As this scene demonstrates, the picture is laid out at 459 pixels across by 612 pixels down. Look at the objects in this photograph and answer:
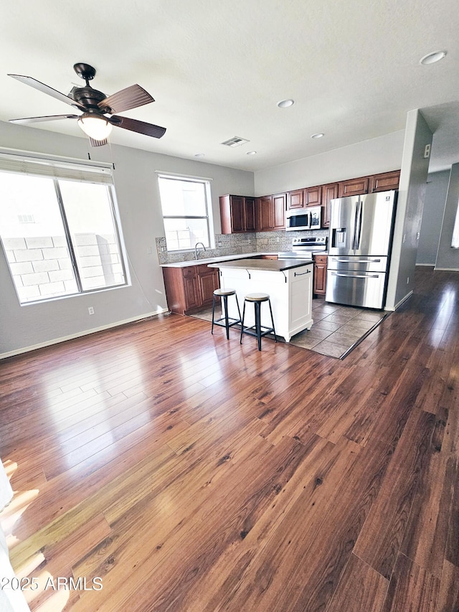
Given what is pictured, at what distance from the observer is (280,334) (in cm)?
323

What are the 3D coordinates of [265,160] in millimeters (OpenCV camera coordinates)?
(755, -3095, 5312)

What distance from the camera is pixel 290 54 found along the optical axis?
7.07 feet

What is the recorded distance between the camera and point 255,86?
2.58m

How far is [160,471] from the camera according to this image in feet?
5.09

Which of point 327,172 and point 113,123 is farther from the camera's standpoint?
point 327,172

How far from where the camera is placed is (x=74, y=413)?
7.07ft

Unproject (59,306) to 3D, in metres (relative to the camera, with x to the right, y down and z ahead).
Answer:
(-2.49, 0.01, 3.67)

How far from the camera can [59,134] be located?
342cm

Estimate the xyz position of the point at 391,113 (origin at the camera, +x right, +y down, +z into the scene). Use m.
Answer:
(2.21, -2.61, 3.40)

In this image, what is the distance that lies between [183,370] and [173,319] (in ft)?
6.25

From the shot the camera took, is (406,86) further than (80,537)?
Yes

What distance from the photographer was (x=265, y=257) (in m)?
5.74

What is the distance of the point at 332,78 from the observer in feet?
8.25

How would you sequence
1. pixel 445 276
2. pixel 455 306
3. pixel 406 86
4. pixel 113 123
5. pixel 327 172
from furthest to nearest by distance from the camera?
pixel 445 276, pixel 327 172, pixel 455 306, pixel 406 86, pixel 113 123

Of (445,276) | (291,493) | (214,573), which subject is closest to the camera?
(214,573)

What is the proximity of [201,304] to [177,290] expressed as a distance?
1.77ft

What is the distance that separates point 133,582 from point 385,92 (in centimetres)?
458

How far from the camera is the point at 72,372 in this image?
284cm

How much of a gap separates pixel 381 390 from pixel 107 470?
218 centimetres

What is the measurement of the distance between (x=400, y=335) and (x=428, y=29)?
287 cm

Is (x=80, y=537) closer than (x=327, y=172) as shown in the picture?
Yes

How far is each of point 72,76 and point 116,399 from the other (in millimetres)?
2976
